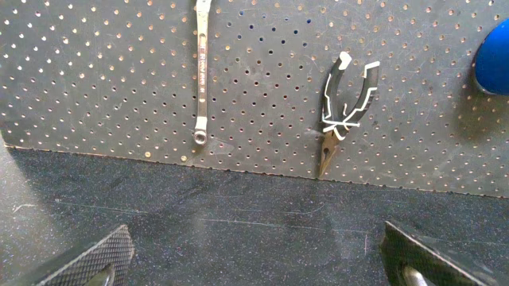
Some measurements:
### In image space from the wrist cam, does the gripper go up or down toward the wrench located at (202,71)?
Up

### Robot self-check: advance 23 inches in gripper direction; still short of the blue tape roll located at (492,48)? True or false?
False

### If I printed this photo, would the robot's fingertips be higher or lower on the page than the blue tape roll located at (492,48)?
Lower

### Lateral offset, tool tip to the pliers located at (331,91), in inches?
3.4 inches right

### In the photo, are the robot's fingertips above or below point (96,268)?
Above

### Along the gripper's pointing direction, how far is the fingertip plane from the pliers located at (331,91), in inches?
9.9 inches

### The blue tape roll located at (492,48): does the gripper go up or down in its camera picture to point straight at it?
Up

